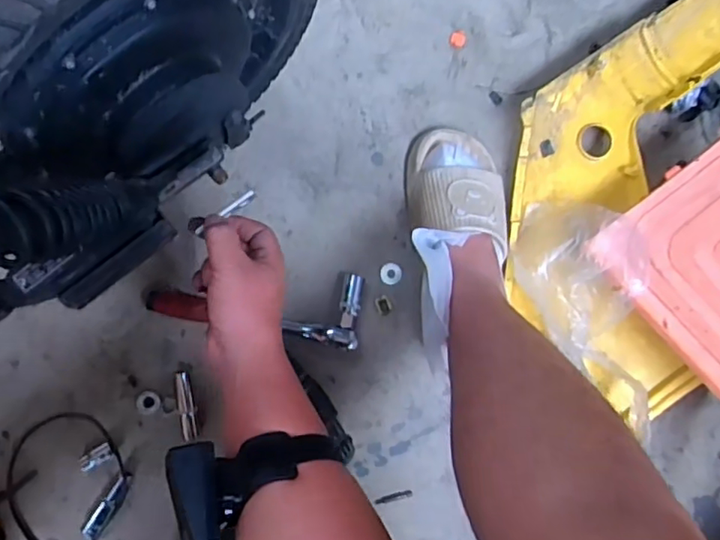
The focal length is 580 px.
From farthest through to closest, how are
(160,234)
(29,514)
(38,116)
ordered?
(29,514)
(160,234)
(38,116)

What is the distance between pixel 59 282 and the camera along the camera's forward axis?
17.97 inches

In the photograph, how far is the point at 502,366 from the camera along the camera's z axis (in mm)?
473

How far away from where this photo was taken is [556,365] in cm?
46.6

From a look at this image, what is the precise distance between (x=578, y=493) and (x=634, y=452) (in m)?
0.07

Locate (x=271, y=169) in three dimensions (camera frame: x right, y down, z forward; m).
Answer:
(-0.109, -0.121, 0.710)

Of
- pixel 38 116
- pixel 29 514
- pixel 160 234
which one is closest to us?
pixel 38 116

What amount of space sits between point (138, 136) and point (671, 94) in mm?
649

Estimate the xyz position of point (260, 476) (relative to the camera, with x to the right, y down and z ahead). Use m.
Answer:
(-0.066, 0.138, 0.382)

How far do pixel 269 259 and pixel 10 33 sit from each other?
0.24m

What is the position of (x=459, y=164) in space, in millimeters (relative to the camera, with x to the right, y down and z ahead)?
(117, -124, 701)

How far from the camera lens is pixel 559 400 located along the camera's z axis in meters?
0.41

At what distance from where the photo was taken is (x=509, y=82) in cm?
76.7

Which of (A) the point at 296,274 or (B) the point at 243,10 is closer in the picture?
(B) the point at 243,10

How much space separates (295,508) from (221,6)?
0.37m

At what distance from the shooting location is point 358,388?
28.38 inches

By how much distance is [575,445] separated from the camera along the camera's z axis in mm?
361

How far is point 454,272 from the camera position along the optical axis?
629 millimetres

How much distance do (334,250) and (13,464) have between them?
17.19 inches

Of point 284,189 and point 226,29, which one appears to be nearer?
point 226,29

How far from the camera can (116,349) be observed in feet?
2.18

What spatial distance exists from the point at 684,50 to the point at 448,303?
481 mm

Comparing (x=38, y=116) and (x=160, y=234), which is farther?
(x=160, y=234)
